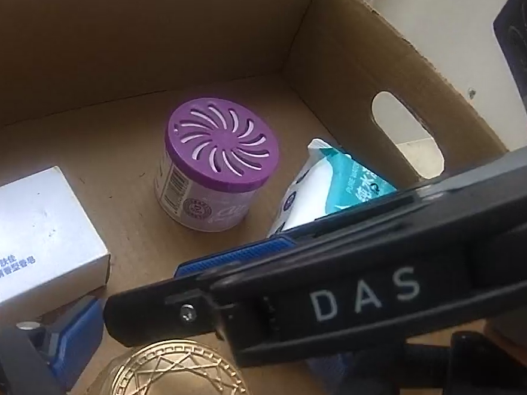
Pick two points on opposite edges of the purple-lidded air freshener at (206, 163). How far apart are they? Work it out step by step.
Physical size ≈ 5.2 cm
Endpoints: (165, 154), (270, 179)
Size in the image = √((270 - 165)² + (179 - 154)²) = 108 px
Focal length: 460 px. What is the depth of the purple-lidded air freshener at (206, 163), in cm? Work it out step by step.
Distance = focal length · physical size / size in the image = 460 · 5.2 / 108 = 22.1 cm
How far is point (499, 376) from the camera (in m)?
0.07
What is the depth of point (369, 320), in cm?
7.7
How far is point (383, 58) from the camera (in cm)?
28.6
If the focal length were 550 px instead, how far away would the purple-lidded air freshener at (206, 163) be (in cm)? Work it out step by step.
Distance = focal length · physical size / size in the image = 550 · 5.2 / 108 = 26.5 cm
